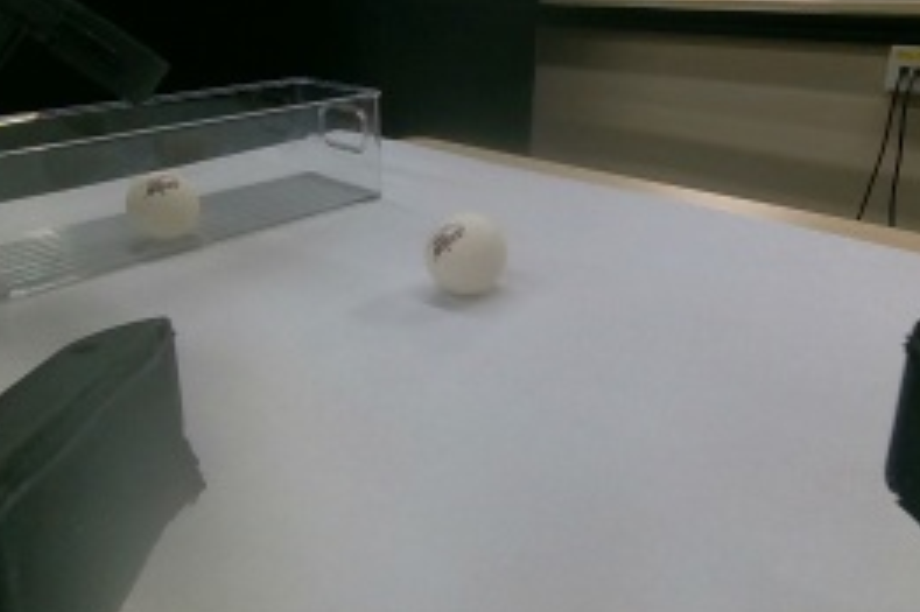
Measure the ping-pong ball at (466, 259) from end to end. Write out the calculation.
Physical span ~ 3.8 cm
Opposite edges: (466, 215), (466, 295)
Span in pixels = 295 - 215 = 80 px
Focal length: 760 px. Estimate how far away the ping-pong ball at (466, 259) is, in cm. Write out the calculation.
Distance from the camera = focal length * physical span / span in pixels = 760 * 3.8 / 80 = 36.1 cm
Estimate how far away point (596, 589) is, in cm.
19.7
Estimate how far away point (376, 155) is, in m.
0.52
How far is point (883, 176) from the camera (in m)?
1.45
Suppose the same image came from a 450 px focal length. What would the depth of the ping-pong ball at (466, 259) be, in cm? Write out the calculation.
Distance from the camera = focal length * physical span / span in pixels = 450 * 3.8 / 80 = 21.4 cm
